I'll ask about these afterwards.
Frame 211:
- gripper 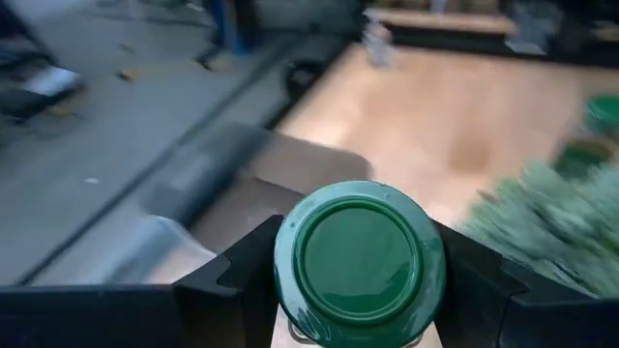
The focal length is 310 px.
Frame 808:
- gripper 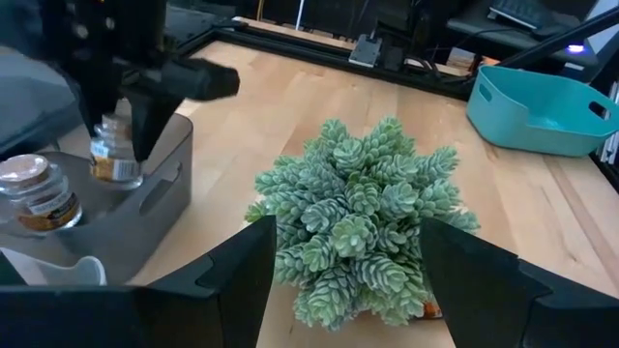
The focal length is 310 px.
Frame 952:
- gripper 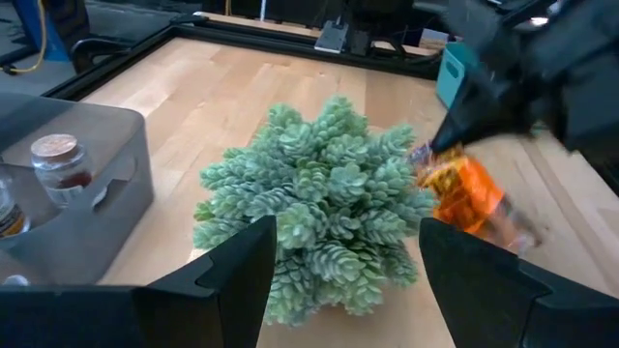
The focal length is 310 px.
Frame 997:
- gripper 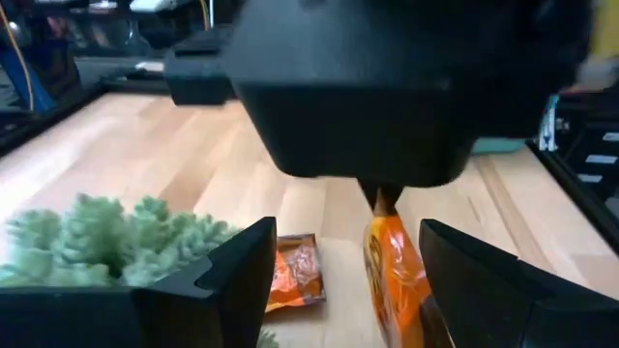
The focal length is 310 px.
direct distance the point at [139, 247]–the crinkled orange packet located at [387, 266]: 0.11 m
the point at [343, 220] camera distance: 0.33 m
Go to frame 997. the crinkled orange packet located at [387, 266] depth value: 0.14 m
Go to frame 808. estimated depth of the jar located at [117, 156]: 0.27 m
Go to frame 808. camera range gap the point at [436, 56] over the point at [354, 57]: 0.25 m
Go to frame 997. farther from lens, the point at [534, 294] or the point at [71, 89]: the point at [71, 89]
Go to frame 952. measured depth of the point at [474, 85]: 0.25 m
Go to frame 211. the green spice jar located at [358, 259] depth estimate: 0.08 m
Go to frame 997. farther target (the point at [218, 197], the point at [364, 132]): the point at [218, 197]
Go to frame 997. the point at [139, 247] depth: 0.13 m
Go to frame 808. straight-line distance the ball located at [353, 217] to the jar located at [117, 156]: 0.22 m
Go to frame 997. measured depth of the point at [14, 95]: 2.47 m
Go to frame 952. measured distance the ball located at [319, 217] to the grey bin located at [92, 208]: 0.17 m
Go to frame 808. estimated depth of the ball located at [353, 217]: 0.16 m
